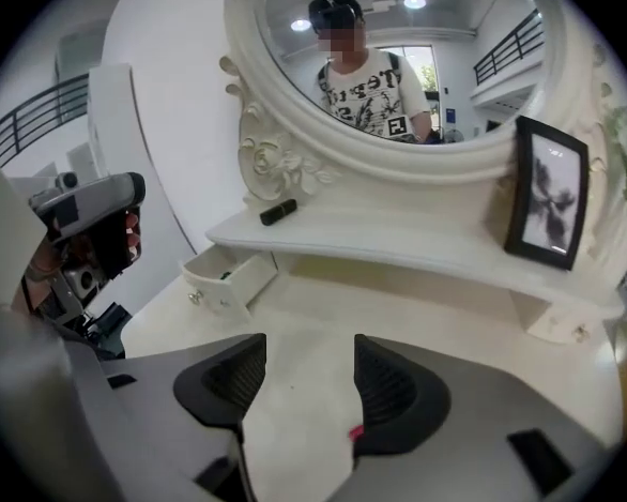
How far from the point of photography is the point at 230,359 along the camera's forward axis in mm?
58

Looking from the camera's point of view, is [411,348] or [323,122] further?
[323,122]

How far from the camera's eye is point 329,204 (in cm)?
28.0

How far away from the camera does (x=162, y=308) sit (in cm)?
25.7

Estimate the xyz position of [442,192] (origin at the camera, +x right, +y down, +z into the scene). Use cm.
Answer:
(17.6, -8.1, 18.2)

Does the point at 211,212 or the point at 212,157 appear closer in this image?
the point at 212,157

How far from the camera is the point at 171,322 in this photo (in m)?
0.226

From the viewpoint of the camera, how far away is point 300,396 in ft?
0.427

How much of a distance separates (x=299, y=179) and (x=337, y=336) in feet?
0.843

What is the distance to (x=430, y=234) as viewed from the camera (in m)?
0.169

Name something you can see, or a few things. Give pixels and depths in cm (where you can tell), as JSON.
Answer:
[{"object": "drawer", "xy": [222, 280]}, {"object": "round mirror", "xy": [393, 66]}, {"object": "lipstick", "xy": [277, 211], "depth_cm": 26.4}]

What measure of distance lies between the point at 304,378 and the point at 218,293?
0.488 feet

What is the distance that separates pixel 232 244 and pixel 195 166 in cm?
48.4

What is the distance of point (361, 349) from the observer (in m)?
0.080

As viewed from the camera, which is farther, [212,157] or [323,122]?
[212,157]

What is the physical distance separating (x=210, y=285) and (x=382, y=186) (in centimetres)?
27.8

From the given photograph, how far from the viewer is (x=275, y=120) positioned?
222 millimetres

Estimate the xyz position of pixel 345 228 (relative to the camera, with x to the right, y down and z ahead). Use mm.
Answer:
(41, -30, 209)
